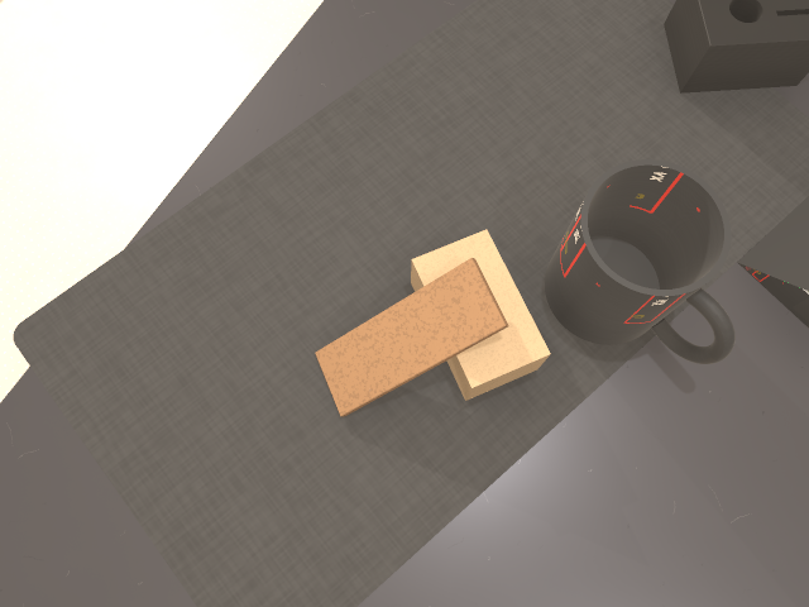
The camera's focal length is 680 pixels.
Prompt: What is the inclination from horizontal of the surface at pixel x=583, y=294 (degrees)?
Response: approx. 90°

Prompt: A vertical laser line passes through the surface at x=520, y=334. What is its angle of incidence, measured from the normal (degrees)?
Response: approx. 0°

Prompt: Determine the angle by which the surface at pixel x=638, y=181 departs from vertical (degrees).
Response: approx. 0°

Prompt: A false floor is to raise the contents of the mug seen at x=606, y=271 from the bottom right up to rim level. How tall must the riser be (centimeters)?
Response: approx. 9.0 cm

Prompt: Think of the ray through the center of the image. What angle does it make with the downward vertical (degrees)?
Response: approx. 18°

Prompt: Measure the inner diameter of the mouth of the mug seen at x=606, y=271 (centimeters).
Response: approx. 6.9 cm

